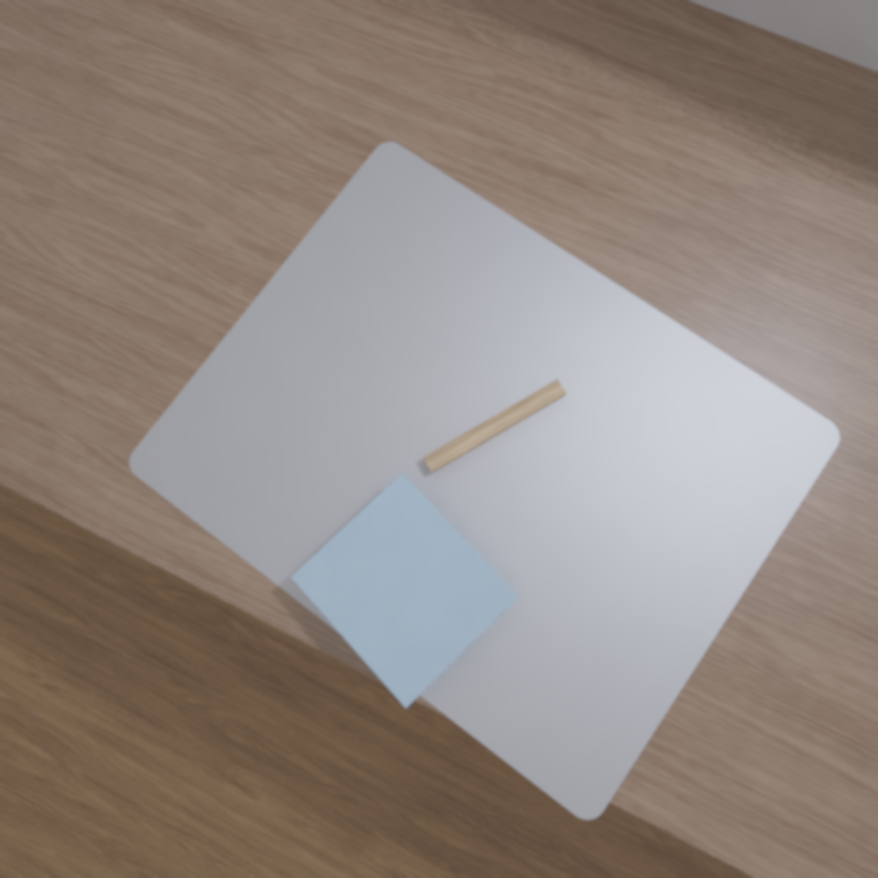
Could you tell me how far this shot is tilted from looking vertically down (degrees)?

11

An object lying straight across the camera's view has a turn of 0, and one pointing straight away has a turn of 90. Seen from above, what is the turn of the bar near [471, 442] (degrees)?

30

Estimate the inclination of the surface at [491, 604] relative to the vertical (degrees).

90

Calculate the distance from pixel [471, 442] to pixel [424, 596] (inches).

6.1

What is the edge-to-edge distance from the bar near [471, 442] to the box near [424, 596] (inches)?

0.9

